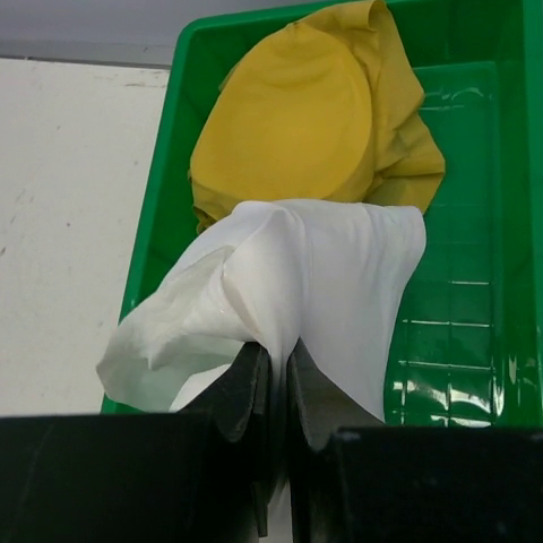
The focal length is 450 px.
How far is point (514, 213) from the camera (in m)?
0.260
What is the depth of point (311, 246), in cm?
14.8
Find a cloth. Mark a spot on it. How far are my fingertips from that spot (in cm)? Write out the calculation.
Where the fingertips would meet: at (276, 332), depth ≈ 14.9 cm
Cloth: at (312, 119), depth ≈ 30.6 cm
Ahead = object depth − fingertip depth = 30.6 − 14.9 = 15.7 cm
Right of the fingertips ≈ 2.4 cm
Down from the fingertips ≈ -12.8 cm
Straight-line distance = √(ahead² + right² + down²) = √(15.7² + 2.4² + (-12.8)²) = 20.4 cm
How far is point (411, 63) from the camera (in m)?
0.336
